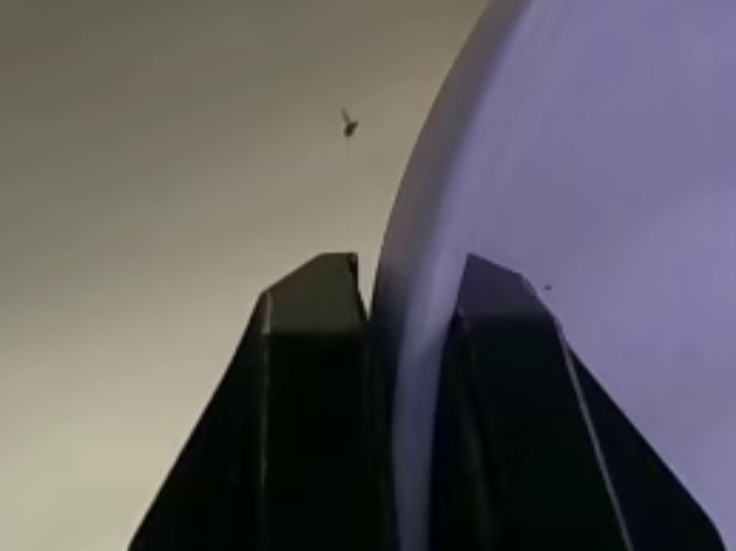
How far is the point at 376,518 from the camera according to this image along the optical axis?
0.07m

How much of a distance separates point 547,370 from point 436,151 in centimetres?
1.6

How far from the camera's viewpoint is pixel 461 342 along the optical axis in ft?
0.25

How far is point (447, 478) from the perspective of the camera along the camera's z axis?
74 millimetres

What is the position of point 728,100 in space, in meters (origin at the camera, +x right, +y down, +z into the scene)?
(0.039, -0.019, 0.122)

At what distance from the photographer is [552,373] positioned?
7.4cm

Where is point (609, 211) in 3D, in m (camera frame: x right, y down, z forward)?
(0.026, -0.007, 0.120)

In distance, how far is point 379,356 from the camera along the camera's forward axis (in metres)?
0.08

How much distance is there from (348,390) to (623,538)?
0.061 ft

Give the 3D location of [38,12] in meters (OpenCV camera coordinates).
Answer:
(-0.070, -0.056, 0.233)

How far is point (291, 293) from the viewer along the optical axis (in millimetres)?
80

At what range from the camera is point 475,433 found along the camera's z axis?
7.0cm

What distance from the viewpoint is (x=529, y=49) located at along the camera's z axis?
72mm

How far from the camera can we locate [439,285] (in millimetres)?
74
